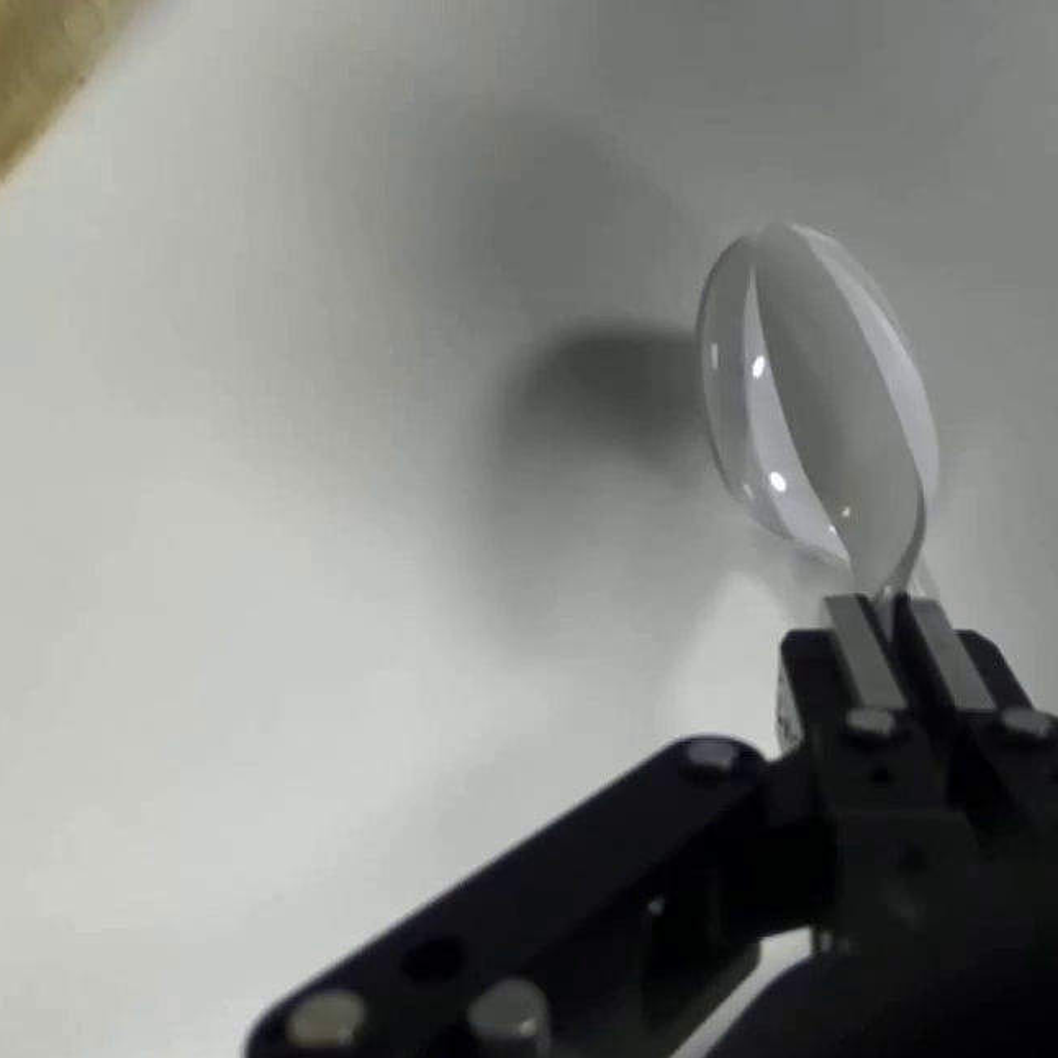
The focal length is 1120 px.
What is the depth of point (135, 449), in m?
0.175
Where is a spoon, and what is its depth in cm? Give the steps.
Pixel: (813, 387)
Edges: (780, 225), (848, 565)
Apparent size = √((848 - 780)² + (565 - 225)²) = 347 px
Actual size ≈ 5.4 cm
Distance from the camera = focal length · actual size / apparent size = 1120 · 5.4 / 347 = 17.4 cm
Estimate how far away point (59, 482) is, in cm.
17.4
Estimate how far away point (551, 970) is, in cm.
9.1
